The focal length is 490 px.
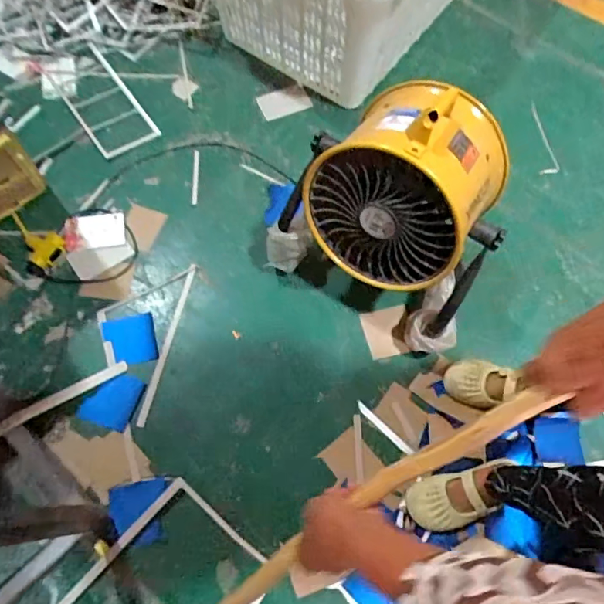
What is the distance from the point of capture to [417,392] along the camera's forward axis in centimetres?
110.7

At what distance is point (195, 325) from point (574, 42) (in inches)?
57.14

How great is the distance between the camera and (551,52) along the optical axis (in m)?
1.522

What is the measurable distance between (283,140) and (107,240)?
54.6cm

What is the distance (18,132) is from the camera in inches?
52.10

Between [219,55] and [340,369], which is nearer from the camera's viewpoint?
[340,369]

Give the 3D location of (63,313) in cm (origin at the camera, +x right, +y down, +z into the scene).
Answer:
(-55.1, 2.6, 114.3)

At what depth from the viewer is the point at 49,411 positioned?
41.09 inches

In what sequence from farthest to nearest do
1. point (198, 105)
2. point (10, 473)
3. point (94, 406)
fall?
1. point (198, 105)
2. point (94, 406)
3. point (10, 473)

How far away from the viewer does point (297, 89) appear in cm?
144.6

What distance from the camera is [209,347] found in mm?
1127

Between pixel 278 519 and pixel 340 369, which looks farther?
pixel 340 369

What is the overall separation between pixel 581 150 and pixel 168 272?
3.853 ft

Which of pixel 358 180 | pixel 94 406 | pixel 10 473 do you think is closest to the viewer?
pixel 358 180

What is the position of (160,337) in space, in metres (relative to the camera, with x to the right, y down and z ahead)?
(-0.329, 0.083, 1.147)

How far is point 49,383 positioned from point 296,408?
1.784 ft

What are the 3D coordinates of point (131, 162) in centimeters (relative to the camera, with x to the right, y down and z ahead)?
(-45.0, -36.9, 130.7)

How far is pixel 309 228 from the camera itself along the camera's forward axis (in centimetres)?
108.5

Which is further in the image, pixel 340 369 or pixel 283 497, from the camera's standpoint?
pixel 340 369

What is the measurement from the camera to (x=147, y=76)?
1418 mm

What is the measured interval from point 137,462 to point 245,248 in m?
0.544

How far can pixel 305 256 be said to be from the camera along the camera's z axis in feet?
3.764

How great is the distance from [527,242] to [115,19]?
131.8cm
